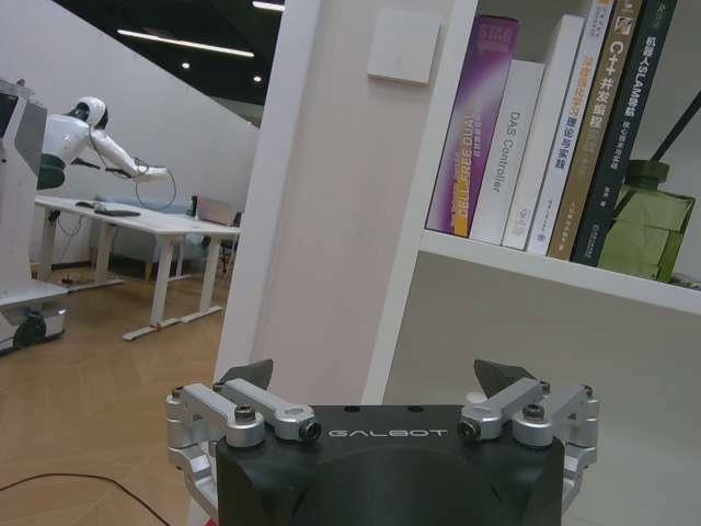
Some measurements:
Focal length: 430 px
Prompt: Which of the two, the surface at <53, 301> or the surface at <377, 86>, is further from the camera? Reply in plain English.
Response: It's the surface at <53, 301>.

Prompt: How far into the scene is the surface at <483, 92>, counting from the camera? (Unit: m) Reply in plain English.
Response: That's 0.40 meters.

Prompt: What distance separates the surface at <47, 483> from the camera? (Unit: m) Reply in plain English.
Response: The camera is 1.44 meters from the surface at <47, 483>.

Prompt: Report the point-to-point distance between the surface at <483, 92> and the surface at <81, 362>. (Unit: m) Reply in plain English.
Response: The distance is about 2.54 meters.

Prompt: Need the camera-distance difference: the surface at <179, 145> minus the surface at <81, 362>. (Unit: m) Reply in plain English.
Response: It's 2.62 meters deeper.

Prompt: Range to the surface at <393, 113>? (Unit: m) Reply in plain English.
Response: 0.60 meters, roughly.

